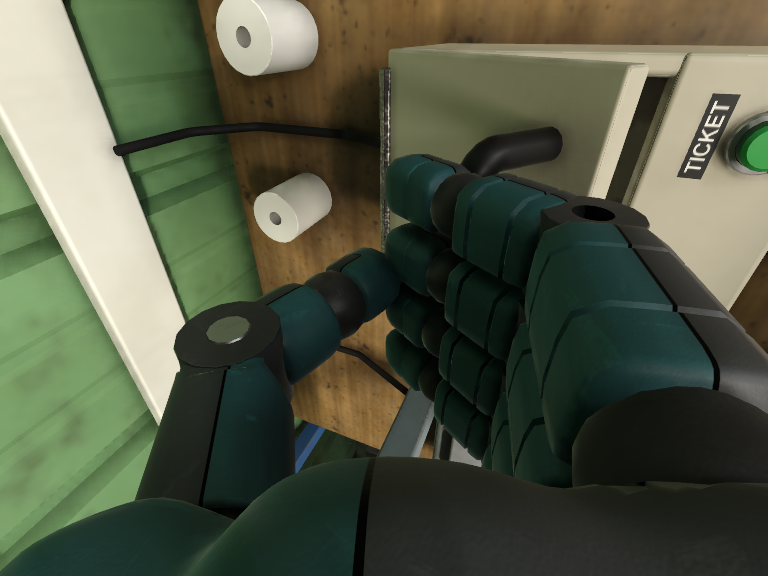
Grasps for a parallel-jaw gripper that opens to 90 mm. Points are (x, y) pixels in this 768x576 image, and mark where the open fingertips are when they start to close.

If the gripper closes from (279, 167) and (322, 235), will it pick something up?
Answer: Yes

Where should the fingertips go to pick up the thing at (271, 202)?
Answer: [[271, 177], [310, 237]]

